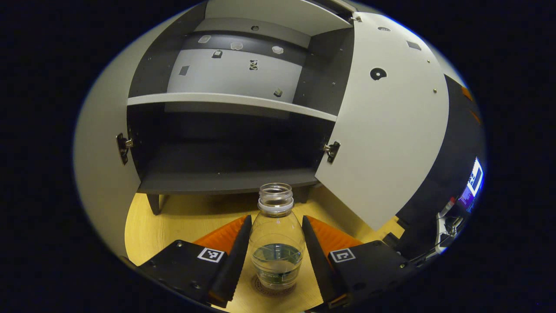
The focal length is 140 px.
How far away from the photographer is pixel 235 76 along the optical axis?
1.255 feet

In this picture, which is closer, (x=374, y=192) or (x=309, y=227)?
(x=309, y=227)

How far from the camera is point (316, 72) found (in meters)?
0.376

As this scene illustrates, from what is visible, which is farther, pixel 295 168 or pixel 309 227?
pixel 295 168

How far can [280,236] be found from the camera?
4.34 inches

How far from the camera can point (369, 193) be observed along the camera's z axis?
23.0 cm

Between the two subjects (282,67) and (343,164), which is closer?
(343,164)

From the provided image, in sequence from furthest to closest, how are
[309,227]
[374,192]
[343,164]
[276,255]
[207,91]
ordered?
1. [207,91]
2. [343,164]
3. [374,192]
4. [309,227]
5. [276,255]

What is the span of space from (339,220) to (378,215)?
195mm

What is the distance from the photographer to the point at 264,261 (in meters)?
0.102

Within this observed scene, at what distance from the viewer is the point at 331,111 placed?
1.107ft

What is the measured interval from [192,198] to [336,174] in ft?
1.298

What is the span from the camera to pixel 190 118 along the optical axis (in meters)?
0.382

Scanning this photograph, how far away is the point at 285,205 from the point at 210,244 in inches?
3.08

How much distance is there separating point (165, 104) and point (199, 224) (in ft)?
1.429

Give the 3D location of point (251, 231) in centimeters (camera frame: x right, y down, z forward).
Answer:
(-2.7, 8.6, 12.5)

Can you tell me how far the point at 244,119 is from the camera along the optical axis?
0.463 meters

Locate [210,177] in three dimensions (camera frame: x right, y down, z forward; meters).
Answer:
(-0.145, 0.046, 0.275)

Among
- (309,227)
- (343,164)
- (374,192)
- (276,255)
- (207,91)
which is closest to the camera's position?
(276,255)

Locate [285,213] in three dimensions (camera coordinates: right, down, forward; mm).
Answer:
(7, 59, 121)

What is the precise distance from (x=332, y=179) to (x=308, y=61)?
49.3 cm

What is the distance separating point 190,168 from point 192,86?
12.48 inches

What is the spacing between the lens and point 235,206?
354 millimetres
